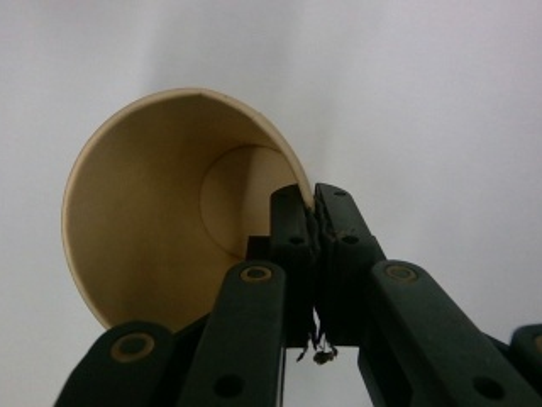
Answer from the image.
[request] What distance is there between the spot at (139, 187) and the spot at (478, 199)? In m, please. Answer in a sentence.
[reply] The vector from the spot at (139, 187) to the spot at (478, 199) has a length of 0.139 meters.
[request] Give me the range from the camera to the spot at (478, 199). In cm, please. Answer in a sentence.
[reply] The z-distance from the camera to the spot at (478, 199) is 15.9 centimeters.
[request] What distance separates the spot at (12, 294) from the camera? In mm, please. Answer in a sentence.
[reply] From where the picture was taken, the spot at (12, 294) is about 216 millimeters away.
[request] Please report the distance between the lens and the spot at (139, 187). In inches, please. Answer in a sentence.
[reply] The range from the camera to the spot at (139, 187) is 4.8 inches.
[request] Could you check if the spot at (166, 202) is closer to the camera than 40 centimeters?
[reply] Yes.
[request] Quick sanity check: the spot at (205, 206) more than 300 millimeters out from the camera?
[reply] No.
